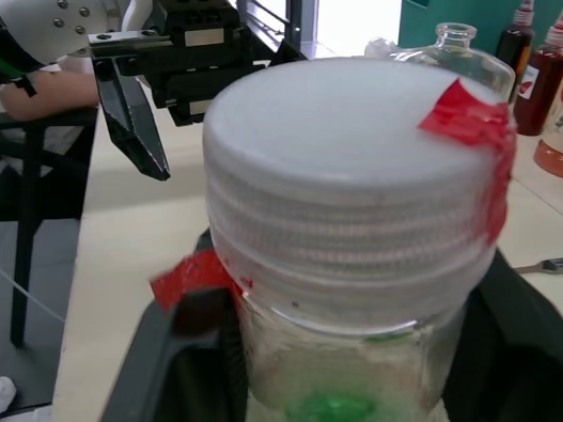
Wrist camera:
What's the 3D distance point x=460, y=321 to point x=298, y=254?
The distance is about 29 mm.
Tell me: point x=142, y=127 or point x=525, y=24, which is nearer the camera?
Going with point x=142, y=127.
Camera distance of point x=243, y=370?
Maybe 69 mm.
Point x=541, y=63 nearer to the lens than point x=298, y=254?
no
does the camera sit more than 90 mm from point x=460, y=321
no
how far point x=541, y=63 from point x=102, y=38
Roughly 457 mm in a straight line.
